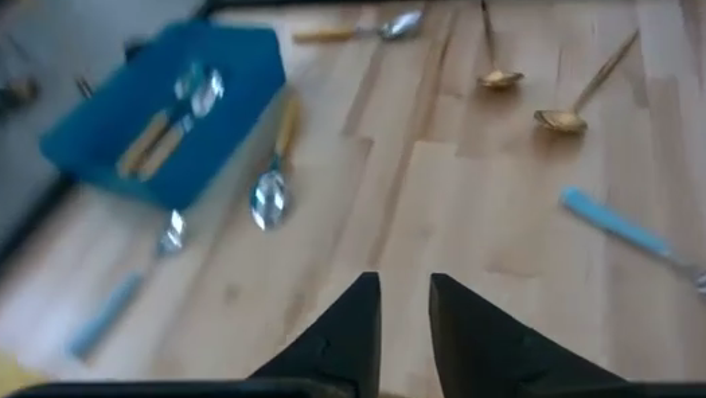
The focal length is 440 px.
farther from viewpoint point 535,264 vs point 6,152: point 6,152
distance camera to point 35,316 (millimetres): 427
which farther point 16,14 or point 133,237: point 16,14
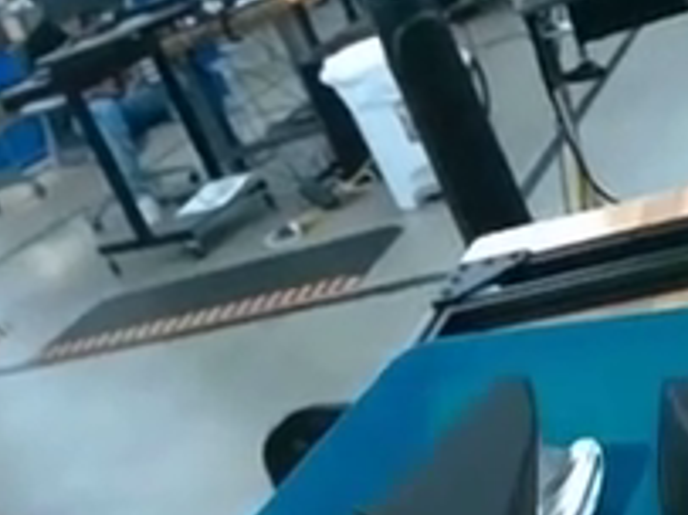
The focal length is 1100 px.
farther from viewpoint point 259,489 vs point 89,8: point 89,8
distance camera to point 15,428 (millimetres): 3710
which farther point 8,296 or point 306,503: point 8,296
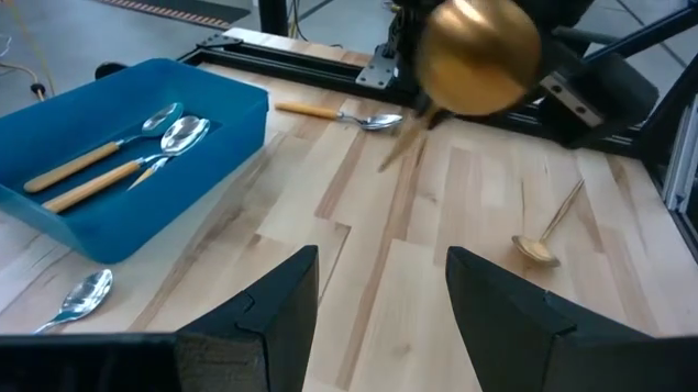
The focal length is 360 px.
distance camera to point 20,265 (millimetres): 304
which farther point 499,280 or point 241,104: point 241,104
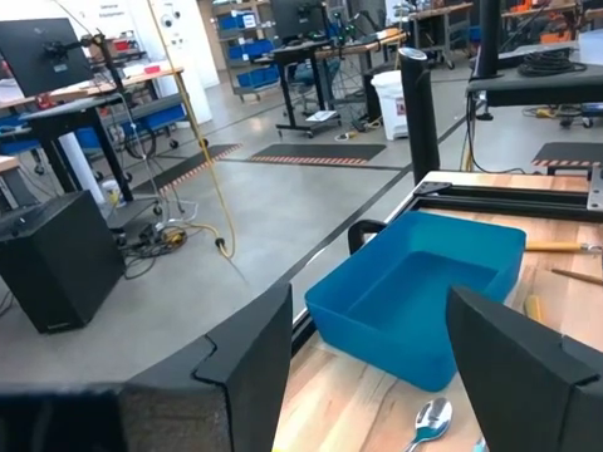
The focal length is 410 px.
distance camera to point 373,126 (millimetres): 4520
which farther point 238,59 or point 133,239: point 238,59
